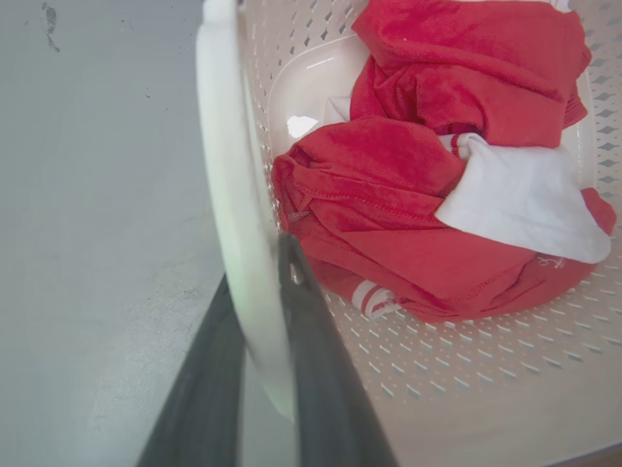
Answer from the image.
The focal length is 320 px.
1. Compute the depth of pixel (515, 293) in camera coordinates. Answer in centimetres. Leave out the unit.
24.4
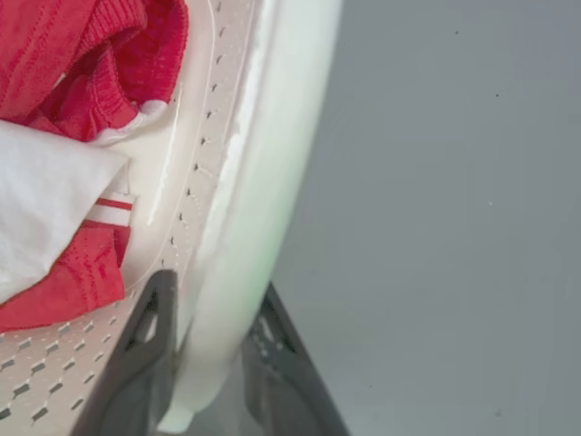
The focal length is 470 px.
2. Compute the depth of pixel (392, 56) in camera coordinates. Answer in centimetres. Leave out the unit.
42.3
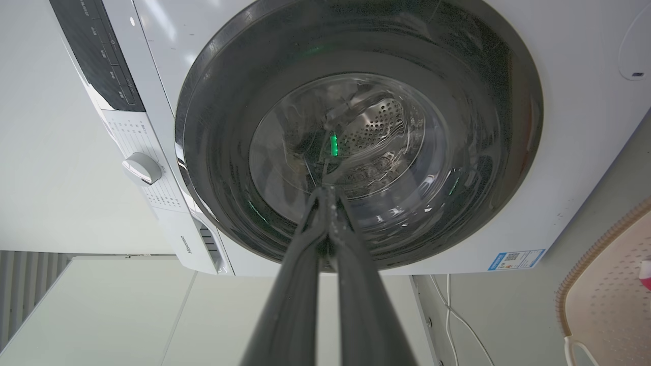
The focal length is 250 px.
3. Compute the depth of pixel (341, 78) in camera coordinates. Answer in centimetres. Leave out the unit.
28.8
